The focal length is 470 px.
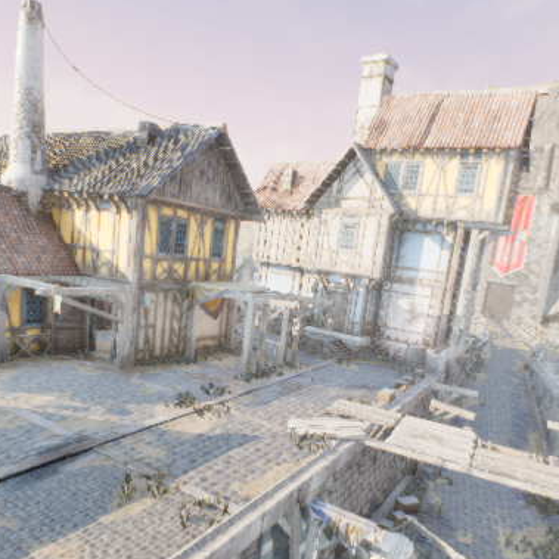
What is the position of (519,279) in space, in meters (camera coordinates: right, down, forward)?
(26.19, 0.26, 52.07)

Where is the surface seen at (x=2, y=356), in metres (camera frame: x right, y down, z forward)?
(-9.16, 2.58, 15.30)

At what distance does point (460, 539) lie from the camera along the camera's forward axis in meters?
13.7

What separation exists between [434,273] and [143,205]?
1354 centimetres

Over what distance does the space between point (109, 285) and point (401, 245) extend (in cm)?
1396

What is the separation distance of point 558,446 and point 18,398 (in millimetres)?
20286

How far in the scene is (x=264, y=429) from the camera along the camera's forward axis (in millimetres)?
12160

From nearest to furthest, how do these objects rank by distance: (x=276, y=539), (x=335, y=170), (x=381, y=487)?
(x=276, y=539) → (x=381, y=487) → (x=335, y=170)

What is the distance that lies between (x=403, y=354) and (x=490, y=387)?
836cm

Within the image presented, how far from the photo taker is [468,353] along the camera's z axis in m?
26.5

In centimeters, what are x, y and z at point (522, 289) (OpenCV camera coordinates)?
(2648, 138, 5187)

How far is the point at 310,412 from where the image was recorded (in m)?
13.9

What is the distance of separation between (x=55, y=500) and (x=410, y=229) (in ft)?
63.4

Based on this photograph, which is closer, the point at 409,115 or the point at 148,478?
the point at 148,478

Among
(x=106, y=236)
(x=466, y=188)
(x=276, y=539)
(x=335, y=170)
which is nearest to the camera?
(x=276, y=539)

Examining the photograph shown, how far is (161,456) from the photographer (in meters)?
9.91

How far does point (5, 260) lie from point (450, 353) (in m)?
18.3

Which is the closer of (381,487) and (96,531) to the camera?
(96,531)

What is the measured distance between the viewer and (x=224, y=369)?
1784cm

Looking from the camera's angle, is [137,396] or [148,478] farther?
[137,396]

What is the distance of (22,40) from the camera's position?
17.6 m

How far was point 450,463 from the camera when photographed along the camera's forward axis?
1105 centimetres

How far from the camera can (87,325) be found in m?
17.4
